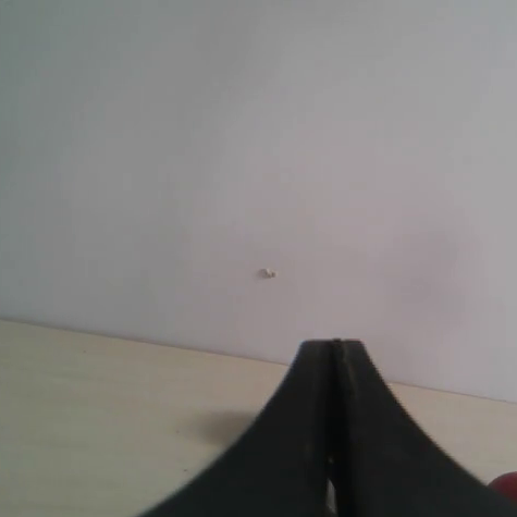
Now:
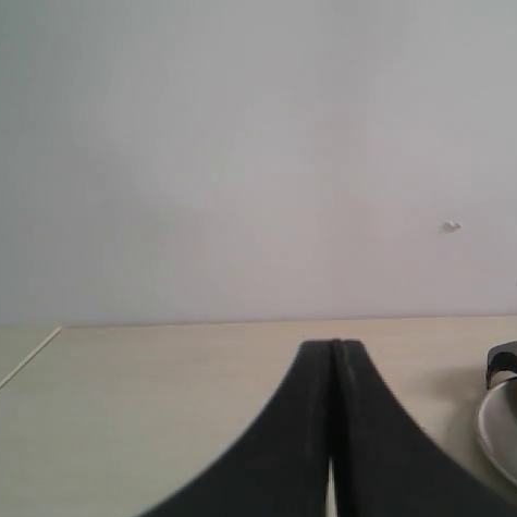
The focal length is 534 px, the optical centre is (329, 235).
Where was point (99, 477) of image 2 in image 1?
out of view
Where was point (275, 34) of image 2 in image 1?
[141, 40]
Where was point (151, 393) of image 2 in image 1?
out of view
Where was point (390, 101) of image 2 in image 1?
[239, 143]
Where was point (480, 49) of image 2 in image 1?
[331, 124]
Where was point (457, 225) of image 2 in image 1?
[272, 274]
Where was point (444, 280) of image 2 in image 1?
[247, 322]
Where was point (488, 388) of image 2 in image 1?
hidden
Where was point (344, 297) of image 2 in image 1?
[141, 319]
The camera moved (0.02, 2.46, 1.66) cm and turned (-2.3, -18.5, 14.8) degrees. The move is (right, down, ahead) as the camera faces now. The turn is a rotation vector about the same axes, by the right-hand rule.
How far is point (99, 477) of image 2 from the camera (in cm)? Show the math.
Match in image 1: out of view, so can't triangulate
Estimated depth: about 45.0 cm
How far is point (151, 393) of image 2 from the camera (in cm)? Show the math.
Match in image 1: out of view, so can't triangulate
Estimated depth: about 56.8 cm
